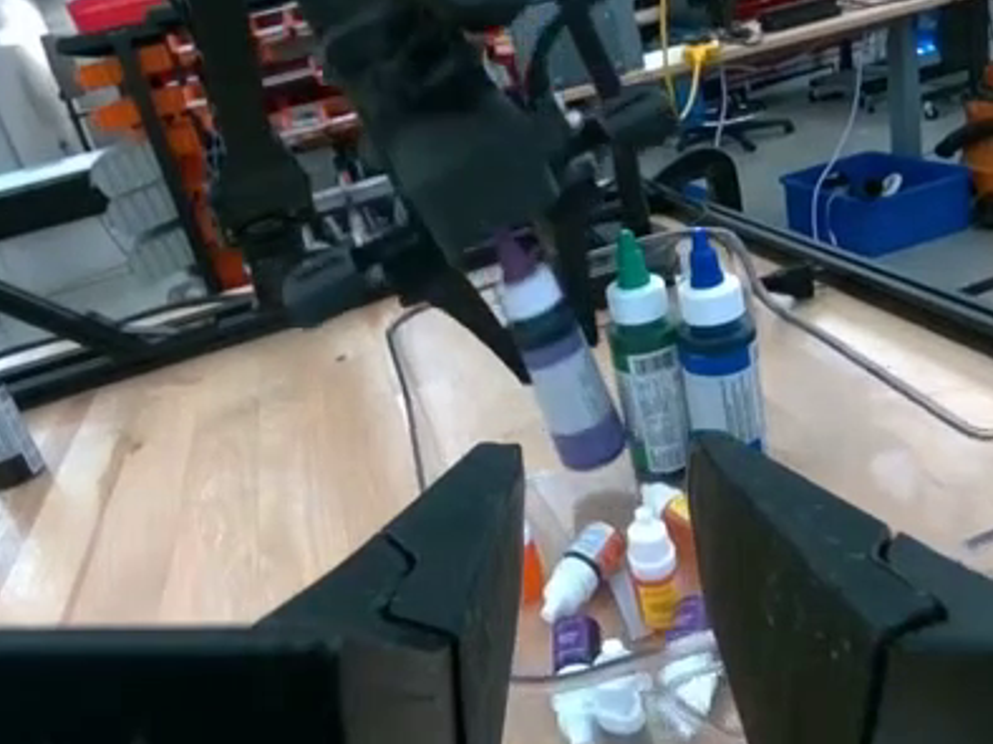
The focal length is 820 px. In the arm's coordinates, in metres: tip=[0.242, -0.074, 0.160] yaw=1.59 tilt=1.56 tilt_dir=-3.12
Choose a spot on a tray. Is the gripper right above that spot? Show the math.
Tray: pixel (865, 424)
Going straight down, the gripper lands: below the image
Error right in the image ≈ 0.119 m
Error up in the image ≈ 0.251 m
Image right, in the arm's axes = (cos(yaw), sin(yaw)) = (cos(1.59), sin(1.59)) = (-0.019, 1.000)
Image up, in the arm's axes = (-sin(yaw), cos(yaw)) = (-1.000, -0.019)
Move = error right × image right + error up × image up = 0.119 × (-0.019, 1.000) + 0.251 × (-1.000, -0.019) = (-0.253, 0.114) m
New position = tip + move = (0.242, -0.074) + (-0.253, 0.114) = (-0.011, 0.040) m
Length of the move = √((-0.253)² + 0.114²) = 0.277 m
Lined up (within 0.02 m)? 0.277 ≥ 0.02, so no
